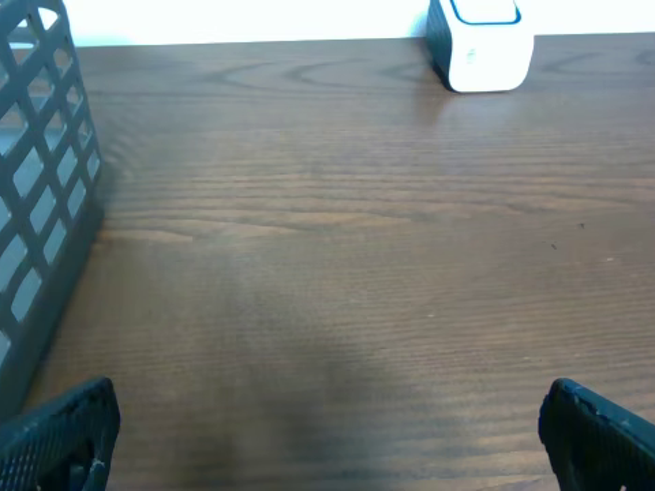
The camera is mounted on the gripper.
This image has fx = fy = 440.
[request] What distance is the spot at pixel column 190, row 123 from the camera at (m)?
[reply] 0.41 m, roughly.
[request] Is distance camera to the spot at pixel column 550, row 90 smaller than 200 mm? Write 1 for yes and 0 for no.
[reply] 0
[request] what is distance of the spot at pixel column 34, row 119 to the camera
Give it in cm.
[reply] Its depth is about 20 cm.
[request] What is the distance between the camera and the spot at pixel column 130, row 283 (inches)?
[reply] About 11 in from the camera.
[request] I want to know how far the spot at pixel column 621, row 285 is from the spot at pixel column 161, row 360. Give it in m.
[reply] Around 0.29 m, point to point.
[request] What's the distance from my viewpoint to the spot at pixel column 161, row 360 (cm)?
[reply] Looks like 24 cm.
